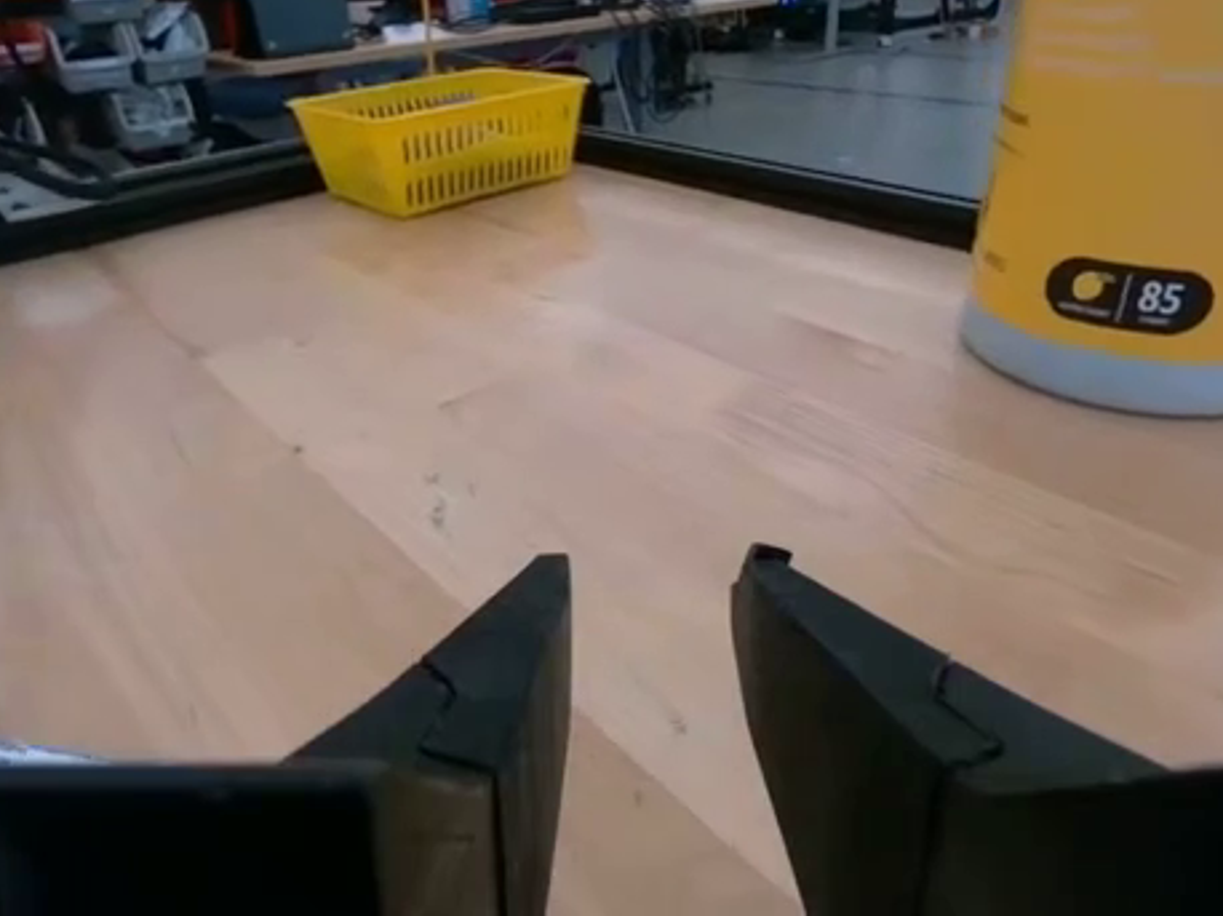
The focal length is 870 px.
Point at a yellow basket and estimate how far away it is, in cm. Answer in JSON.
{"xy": [428, 142], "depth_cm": 46.8}
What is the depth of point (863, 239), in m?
0.418
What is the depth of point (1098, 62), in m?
0.230
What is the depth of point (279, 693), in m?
0.182
